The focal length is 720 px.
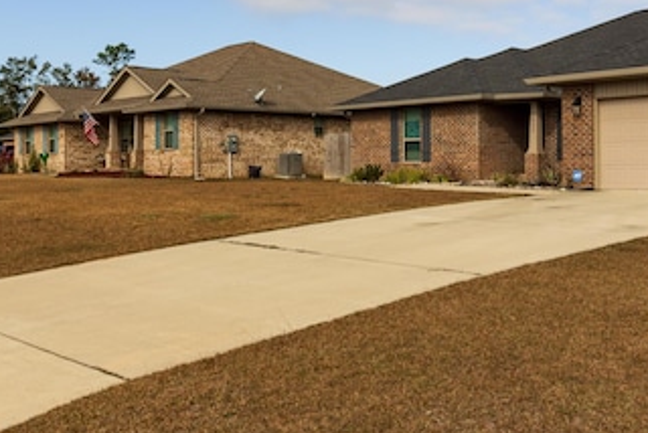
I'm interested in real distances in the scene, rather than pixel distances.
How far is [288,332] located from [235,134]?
78.1 feet

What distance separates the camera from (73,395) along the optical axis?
4.82 m

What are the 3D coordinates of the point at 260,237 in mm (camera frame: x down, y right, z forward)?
(301, -958, 11259)

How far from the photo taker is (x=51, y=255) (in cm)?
1026

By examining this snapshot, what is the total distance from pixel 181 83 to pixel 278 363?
25.9m

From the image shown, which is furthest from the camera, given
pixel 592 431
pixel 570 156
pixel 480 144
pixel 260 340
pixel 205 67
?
pixel 205 67

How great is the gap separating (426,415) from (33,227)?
10.7 metres

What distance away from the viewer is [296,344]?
549 cm

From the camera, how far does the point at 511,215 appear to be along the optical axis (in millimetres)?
12501

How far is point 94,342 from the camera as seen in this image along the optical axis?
19.8 ft

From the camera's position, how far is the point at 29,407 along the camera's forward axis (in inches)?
184

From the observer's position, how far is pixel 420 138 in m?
23.6

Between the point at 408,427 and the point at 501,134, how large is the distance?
1925 centimetres

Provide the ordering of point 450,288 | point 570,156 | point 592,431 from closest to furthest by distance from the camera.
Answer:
point 592,431 < point 450,288 < point 570,156

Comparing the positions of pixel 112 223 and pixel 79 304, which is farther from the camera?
pixel 112 223

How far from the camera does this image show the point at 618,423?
12.1 ft

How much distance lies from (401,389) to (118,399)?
1716 millimetres

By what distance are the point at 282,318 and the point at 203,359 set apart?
118 centimetres

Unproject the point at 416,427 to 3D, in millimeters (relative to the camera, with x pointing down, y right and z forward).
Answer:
(1078, 483, 3832)

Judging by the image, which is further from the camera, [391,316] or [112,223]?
[112,223]

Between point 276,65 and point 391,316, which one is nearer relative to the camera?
point 391,316

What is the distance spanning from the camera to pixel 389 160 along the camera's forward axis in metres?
24.7

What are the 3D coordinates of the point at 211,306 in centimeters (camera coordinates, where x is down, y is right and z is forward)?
(83, -105, 706)
